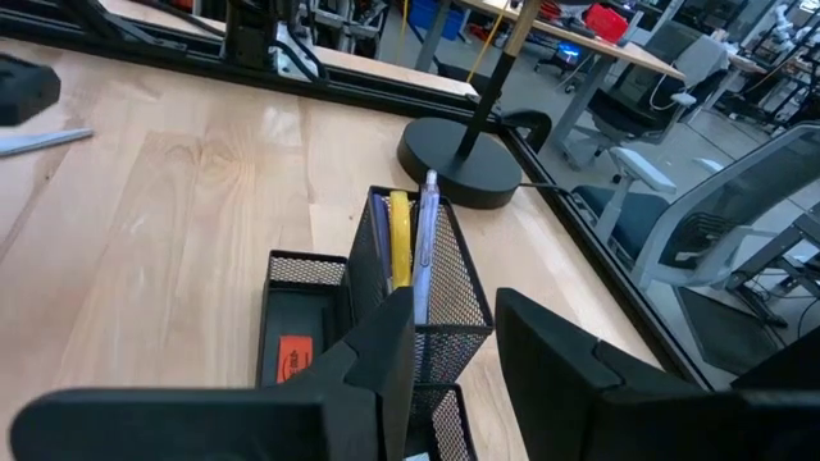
The Euclidean distance from the gripper fingertips to the organizer near [440, 437] is 156 mm.
